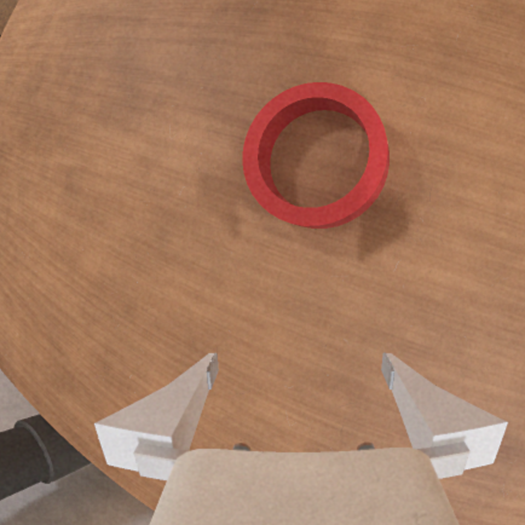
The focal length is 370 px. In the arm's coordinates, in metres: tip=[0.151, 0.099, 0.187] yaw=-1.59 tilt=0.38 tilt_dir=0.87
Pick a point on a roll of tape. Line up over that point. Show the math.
Roll of tape: at (287, 114)
Where the gripper would land: (337, 328)
Gap right in the picture ~ -0.032 m
Gap up in the picture ~ 0.151 m
Picture right, in the arm's axes = (cos(yaw), sin(yaw)) = (cos(-1.59), sin(-1.59)) = (-0.019, -1.000)
Picture up, in the arm's axes = (-sin(yaw), cos(yaw)) = (1.000, -0.019)
Move = gap right * picture right + gap up * picture up = -0.032 * (-0.019, -1.000) + 0.151 * (1.000, -0.019) = (0.152, 0.029) m
Target = tip + move = (0.151, 0.099) + (0.152, 0.029) = (0.303, 0.128) m
Distance to move = sqrt(0.152**2 + 0.029**2) = 0.155 m
Already lined up (within 0.02 m)? 0.155 >= 0.02, so no
